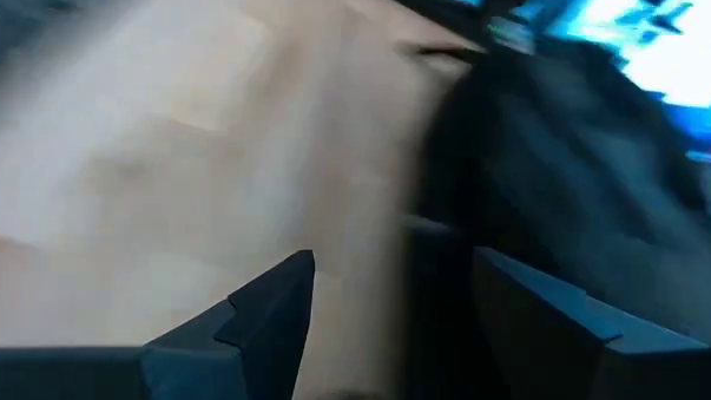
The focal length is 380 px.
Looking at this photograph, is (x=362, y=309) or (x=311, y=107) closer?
(x=362, y=309)

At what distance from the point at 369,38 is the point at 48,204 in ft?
1.089

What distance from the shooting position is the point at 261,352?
0.064 meters

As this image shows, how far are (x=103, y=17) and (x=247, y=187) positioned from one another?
15.5 centimetres

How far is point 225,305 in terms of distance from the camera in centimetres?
7.1

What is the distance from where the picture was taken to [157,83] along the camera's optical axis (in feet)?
0.750

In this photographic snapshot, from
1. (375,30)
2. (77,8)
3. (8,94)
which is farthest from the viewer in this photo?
(375,30)

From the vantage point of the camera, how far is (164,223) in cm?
17.4

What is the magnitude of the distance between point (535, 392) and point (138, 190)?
0.583ft

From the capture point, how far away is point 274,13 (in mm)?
346

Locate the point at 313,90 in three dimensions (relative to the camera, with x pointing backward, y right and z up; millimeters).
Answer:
(-295, -33, 85)

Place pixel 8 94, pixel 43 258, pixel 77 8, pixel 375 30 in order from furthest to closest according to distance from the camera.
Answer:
1. pixel 375 30
2. pixel 77 8
3. pixel 8 94
4. pixel 43 258

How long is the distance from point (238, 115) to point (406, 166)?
122 millimetres

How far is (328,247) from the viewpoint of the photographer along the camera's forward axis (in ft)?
0.673

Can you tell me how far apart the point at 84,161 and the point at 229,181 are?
0.065 m

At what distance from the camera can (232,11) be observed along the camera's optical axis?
0.318 metres

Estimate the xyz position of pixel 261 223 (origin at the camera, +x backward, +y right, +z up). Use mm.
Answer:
(-197, -49, -12)

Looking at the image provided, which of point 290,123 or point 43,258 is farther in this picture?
point 290,123

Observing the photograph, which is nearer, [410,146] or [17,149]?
[17,149]

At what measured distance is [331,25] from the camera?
15.10 inches

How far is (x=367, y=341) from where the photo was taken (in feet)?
0.590

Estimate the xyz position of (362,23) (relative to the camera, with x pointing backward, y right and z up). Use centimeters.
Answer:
(-42.1, 0.8, 19.5)

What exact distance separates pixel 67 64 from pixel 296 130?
0.130 metres
